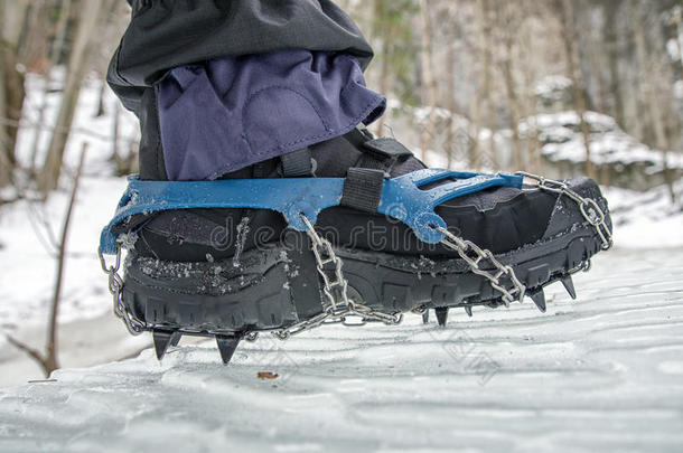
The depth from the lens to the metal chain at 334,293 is 0.456 m.
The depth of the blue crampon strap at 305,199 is 0.455 m.
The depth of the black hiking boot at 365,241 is 0.466 m.
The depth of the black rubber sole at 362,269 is 0.464 m.
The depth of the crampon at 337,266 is 0.446 m.
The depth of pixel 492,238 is 0.474 m.
